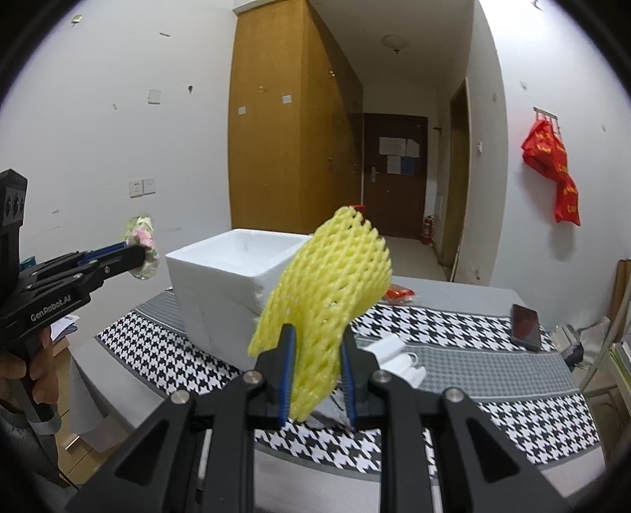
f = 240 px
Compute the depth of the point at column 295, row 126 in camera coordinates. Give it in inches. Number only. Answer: 53.9
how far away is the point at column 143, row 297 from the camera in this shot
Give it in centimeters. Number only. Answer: 109.7
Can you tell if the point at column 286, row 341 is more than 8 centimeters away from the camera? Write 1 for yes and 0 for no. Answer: 1
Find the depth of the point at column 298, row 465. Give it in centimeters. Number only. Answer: 19.0
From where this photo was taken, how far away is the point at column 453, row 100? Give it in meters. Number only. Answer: 1.847
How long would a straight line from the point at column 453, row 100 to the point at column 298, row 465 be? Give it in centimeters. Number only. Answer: 303.8
